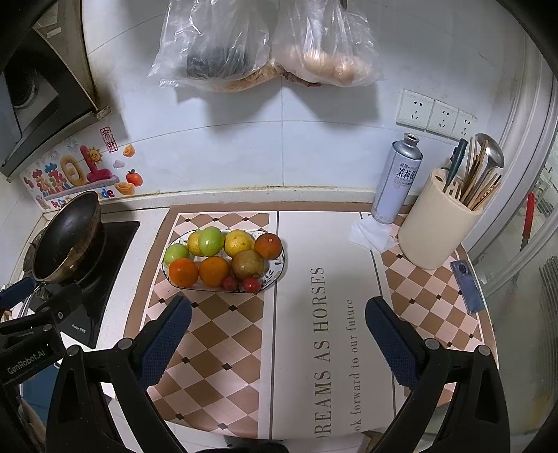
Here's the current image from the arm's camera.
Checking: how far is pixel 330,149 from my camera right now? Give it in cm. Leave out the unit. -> 48
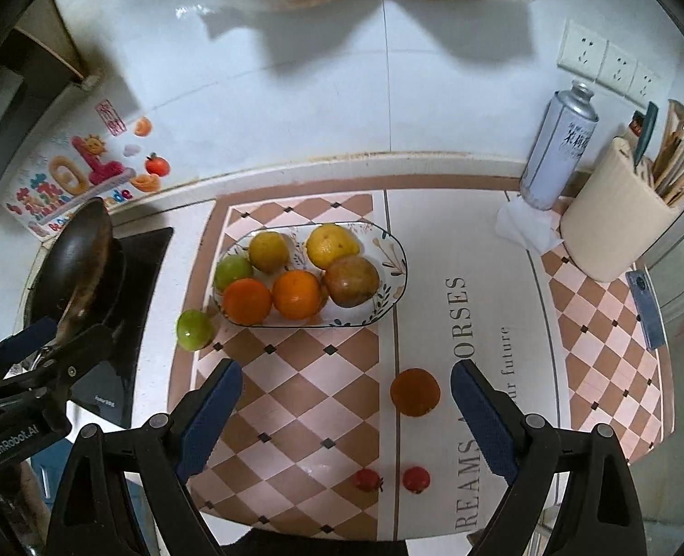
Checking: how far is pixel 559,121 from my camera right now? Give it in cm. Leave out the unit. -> 27
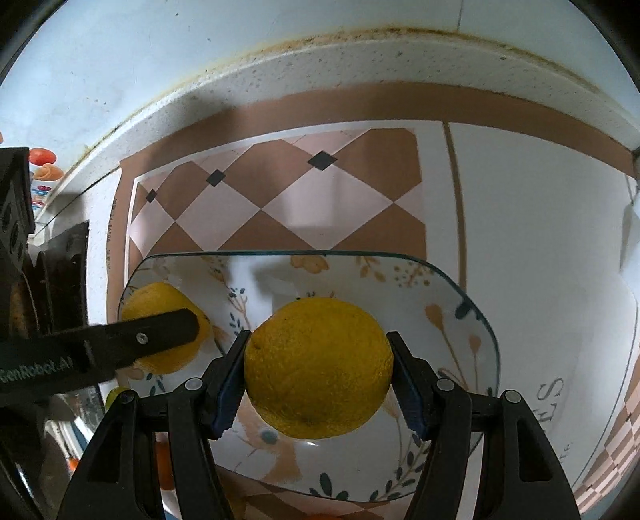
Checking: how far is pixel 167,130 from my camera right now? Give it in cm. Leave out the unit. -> 18
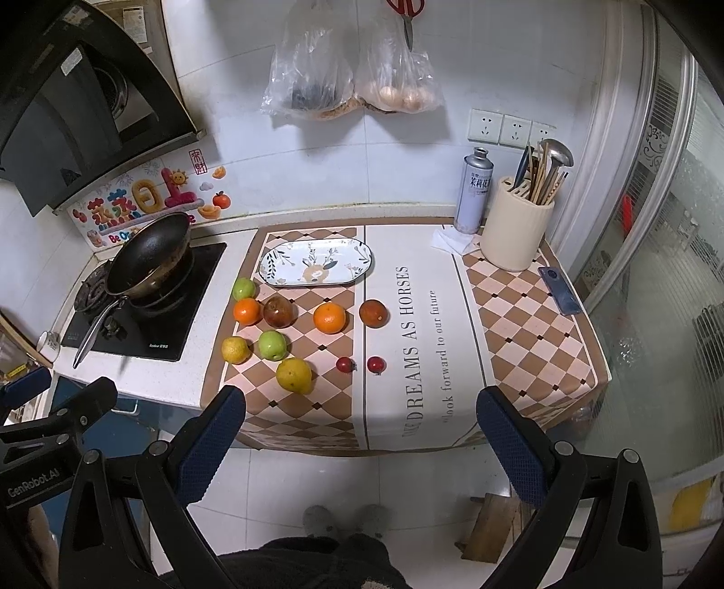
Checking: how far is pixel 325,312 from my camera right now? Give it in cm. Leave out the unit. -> 55
